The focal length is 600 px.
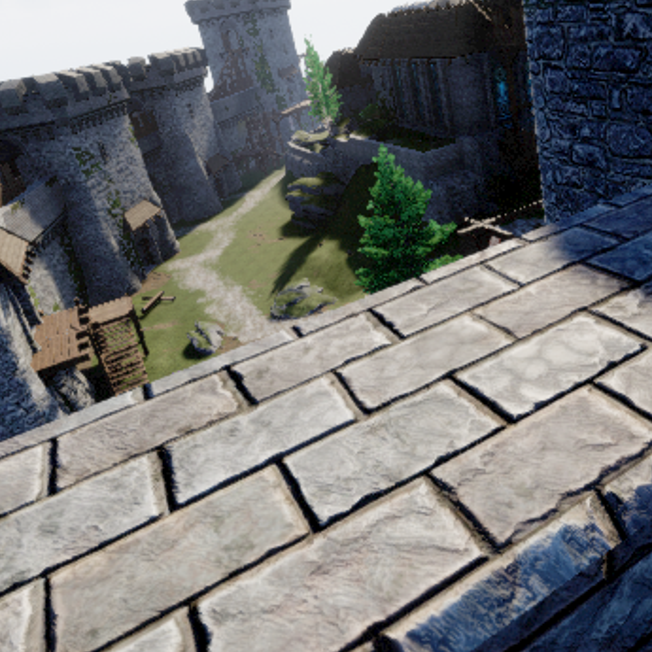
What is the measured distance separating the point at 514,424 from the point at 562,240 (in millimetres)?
836

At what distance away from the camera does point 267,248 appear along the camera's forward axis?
178ft

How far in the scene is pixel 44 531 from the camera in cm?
121

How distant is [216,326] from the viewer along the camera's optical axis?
41.7 metres

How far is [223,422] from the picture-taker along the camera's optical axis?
1.35 meters

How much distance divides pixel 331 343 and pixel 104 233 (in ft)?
167

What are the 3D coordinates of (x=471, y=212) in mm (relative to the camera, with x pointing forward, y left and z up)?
(42211, -10648, 8295)

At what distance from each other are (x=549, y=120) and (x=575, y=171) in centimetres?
105

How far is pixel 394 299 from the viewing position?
1.65 meters

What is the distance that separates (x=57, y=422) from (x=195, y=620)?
73 centimetres

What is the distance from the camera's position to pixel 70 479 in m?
1.32

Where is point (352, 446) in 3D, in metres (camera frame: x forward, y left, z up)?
(1.17, -0.06, -0.21)

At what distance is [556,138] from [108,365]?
31.8 m

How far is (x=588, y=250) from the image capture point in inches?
64.1

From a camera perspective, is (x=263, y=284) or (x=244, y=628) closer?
(x=244, y=628)

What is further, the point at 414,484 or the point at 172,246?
the point at 172,246

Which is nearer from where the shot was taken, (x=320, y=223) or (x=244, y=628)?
(x=244, y=628)

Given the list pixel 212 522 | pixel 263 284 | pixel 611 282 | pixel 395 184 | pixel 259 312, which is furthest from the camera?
pixel 263 284

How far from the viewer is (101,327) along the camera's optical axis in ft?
126

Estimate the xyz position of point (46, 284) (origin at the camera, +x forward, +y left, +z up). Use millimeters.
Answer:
(43259, 18058, 3214)

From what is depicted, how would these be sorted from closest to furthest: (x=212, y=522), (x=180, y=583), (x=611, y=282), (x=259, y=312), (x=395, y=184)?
(x=180, y=583) < (x=212, y=522) < (x=611, y=282) < (x=395, y=184) < (x=259, y=312)

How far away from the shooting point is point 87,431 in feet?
4.78

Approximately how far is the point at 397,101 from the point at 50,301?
99.5 feet
